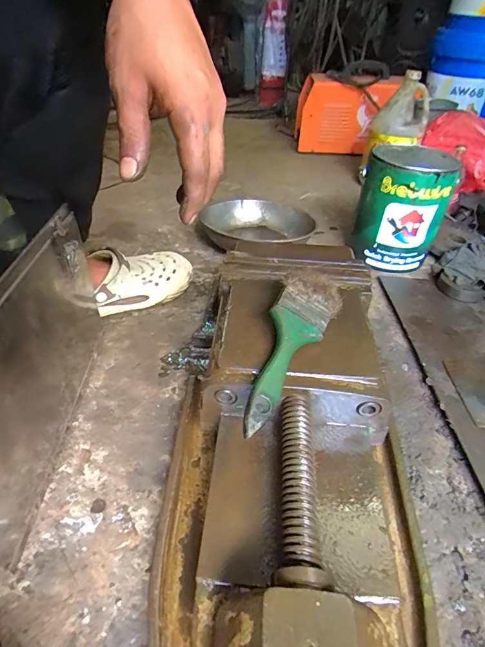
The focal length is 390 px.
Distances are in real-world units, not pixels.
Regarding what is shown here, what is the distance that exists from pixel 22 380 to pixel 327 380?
0.290 metres

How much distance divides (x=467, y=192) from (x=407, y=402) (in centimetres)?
88.8

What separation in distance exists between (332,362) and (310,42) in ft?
5.968

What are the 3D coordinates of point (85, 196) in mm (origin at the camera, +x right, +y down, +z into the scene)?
(-200, -161, 490)

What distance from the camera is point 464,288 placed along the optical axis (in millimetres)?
722

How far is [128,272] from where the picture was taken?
24.57 inches

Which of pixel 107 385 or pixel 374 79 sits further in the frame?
pixel 374 79

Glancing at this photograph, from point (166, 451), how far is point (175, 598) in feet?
0.521

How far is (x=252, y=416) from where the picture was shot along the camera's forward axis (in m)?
0.325

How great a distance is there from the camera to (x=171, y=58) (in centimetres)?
24.3

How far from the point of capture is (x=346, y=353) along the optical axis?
1.320ft

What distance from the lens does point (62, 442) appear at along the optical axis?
447mm

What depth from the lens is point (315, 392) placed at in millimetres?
368

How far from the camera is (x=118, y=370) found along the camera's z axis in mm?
555

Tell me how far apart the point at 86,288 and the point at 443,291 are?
0.637 m

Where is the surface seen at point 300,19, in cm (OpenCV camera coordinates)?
(26.2, -136.4, 172.9)

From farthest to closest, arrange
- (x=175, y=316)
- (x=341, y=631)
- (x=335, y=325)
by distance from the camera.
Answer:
1. (x=175, y=316)
2. (x=335, y=325)
3. (x=341, y=631)

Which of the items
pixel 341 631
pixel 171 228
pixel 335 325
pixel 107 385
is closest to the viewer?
pixel 341 631

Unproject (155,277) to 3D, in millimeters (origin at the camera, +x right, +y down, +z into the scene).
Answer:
(-148, -79, 659)

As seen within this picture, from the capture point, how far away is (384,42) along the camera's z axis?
6.827 ft

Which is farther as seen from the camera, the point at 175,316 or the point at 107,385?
the point at 175,316

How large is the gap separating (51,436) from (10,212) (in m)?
0.273

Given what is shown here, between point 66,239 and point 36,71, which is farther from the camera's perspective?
point 66,239
